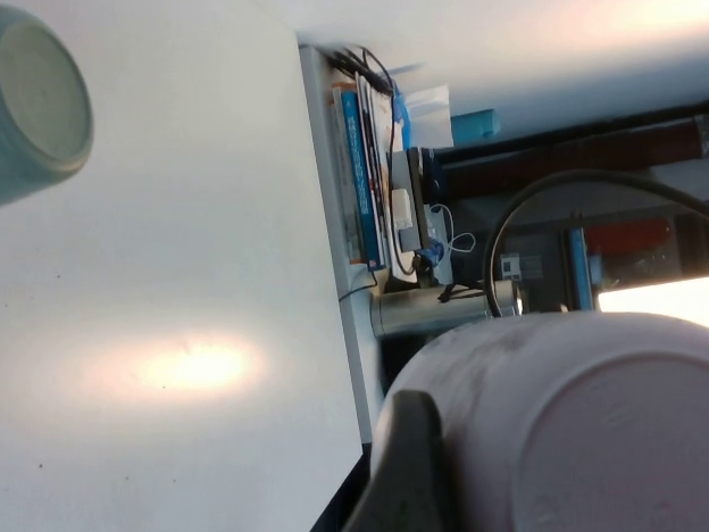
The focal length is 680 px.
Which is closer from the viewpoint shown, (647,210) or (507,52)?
(507,52)

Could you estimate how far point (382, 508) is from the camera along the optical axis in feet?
0.252

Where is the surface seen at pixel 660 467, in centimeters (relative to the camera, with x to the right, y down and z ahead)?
(4.4, 2.9, 9.9)

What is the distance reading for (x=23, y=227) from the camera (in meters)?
0.275

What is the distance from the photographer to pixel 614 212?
3.081ft

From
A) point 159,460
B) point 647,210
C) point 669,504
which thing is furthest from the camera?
point 647,210

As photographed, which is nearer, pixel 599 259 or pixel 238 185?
pixel 238 185

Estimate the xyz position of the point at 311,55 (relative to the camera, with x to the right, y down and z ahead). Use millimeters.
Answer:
(-37, -181, 593)

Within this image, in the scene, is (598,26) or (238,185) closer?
(238,185)

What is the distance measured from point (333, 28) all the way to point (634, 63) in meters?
0.363

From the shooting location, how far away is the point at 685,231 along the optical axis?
91.1cm

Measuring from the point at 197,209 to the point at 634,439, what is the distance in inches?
13.22

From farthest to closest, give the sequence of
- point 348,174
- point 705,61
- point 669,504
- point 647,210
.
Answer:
1. point 647,210
2. point 705,61
3. point 348,174
4. point 669,504

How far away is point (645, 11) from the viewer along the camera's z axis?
1.962 feet

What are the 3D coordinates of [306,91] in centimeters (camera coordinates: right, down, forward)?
(-4.2, -15.1, 59.8)

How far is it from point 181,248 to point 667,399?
1.034 feet

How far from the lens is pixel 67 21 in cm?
31.7

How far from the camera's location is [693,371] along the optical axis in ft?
0.333

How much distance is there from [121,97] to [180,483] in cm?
19.8

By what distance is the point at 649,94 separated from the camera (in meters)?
0.872

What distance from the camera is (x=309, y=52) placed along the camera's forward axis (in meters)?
0.593

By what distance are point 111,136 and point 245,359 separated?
165 mm

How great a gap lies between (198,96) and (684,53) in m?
0.545
